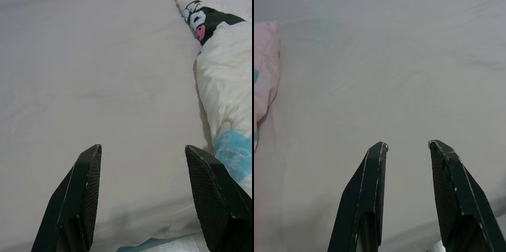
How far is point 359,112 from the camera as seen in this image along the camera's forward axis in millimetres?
415

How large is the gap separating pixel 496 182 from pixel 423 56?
0.987 feet

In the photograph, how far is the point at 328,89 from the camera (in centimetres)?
45.1

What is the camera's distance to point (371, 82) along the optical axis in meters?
0.453

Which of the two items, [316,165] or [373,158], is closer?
[373,158]

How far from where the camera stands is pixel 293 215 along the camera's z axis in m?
0.327

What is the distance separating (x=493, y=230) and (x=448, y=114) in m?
0.348

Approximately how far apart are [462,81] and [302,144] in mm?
330

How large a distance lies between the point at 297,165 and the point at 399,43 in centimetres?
34.8

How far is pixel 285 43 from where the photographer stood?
54.2 cm

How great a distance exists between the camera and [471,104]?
399 millimetres

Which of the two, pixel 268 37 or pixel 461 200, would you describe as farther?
pixel 268 37

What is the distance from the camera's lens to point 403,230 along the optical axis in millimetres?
300

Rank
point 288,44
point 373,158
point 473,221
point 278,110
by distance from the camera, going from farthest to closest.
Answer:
1. point 288,44
2. point 278,110
3. point 373,158
4. point 473,221

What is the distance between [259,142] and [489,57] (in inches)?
19.68

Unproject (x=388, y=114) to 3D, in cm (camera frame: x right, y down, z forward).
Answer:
(1.7, -2.1, 40.6)

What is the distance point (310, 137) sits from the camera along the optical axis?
1.290 ft

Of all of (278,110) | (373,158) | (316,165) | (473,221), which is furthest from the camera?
(278,110)

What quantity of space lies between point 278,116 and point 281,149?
0.076m

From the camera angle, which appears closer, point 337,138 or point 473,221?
point 473,221

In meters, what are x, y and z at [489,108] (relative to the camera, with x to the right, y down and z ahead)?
(0.202, -0.031, 0.388)

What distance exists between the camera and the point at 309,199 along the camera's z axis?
0.335 meters

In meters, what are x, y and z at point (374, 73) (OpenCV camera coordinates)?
(-0.011, -0.111, 0.465)
